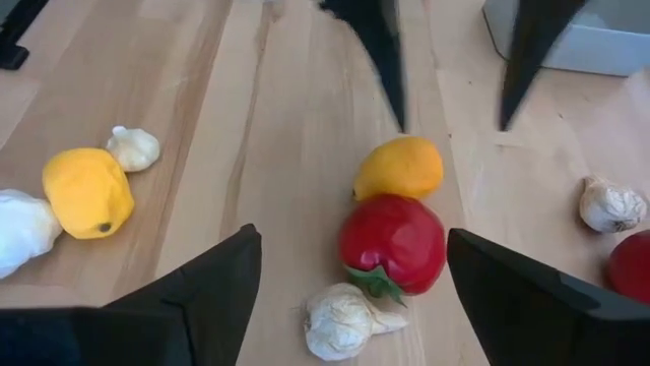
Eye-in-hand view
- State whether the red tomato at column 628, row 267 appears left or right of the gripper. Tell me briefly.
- Right for the red tomato at column 628, row 267.
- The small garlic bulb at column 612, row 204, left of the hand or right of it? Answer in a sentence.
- I'd say right.
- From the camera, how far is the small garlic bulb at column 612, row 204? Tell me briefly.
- Close to 26.0 centimeters.
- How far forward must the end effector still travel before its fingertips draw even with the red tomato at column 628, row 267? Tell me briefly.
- Still 10.5 centimeters.
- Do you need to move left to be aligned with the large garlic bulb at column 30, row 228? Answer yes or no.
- yes
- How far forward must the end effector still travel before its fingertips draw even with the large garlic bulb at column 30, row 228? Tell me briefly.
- 8.3 centimeters from the fingertips.
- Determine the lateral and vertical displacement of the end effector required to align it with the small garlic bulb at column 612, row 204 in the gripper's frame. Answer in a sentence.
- The gripper should go 21.7 centimeters right and 5.0 centimeters down.
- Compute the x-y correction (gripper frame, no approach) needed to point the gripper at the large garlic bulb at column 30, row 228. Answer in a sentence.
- In the gripper's frame, pointing the fingers straight at the large garlic bulb at column 30, row 228 calls for a shift of 19.4 centimeters left and 4.0 centimeters down.
